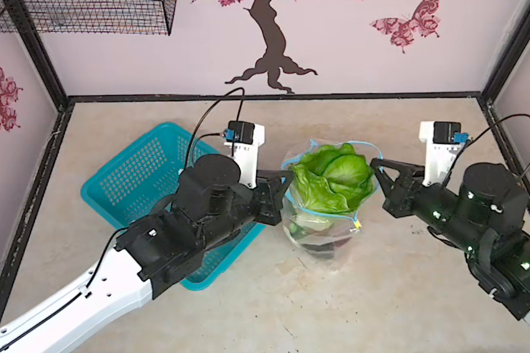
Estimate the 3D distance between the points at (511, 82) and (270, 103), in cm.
64.0
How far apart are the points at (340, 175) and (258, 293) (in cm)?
32.4
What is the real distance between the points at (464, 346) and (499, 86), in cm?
70.6
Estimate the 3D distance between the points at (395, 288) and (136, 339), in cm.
51.4
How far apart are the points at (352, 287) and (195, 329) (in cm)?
32.0
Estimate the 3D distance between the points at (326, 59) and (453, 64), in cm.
34.7
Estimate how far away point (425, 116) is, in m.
1.20
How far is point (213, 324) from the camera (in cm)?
87.2
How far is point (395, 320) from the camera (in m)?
0.87
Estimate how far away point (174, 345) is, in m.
0.84
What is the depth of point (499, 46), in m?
1.18
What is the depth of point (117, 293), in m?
0.48
